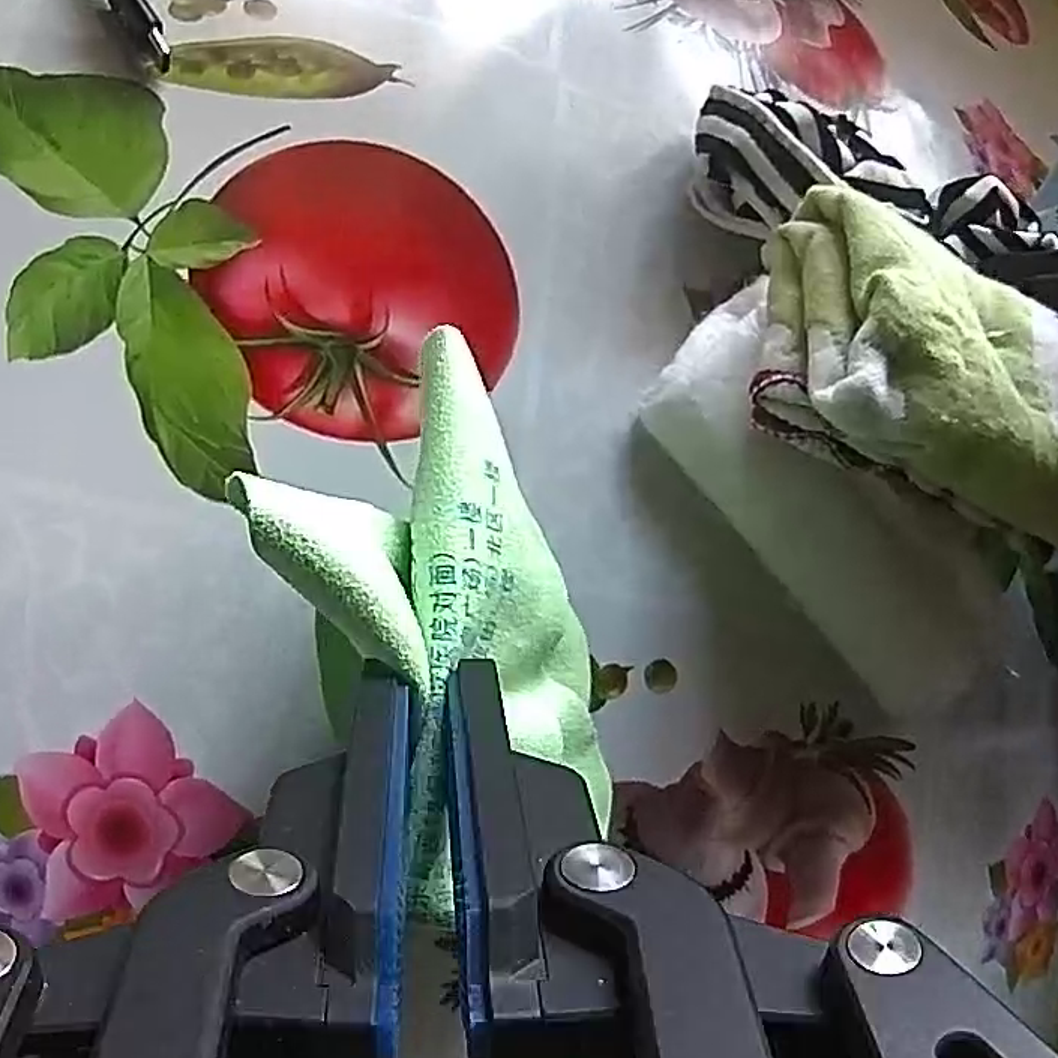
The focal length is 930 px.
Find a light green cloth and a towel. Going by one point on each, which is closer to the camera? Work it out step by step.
Light green cloth: at (450, 581), depth ≈ 12.6 cm
Towel: at (892, 574), depth ≈ 18.5 cm
Compare the depths: 12.6 < 18.5
Answer: light green cloth
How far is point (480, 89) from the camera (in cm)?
21.1
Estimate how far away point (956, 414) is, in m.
0.152
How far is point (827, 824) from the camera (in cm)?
18.8
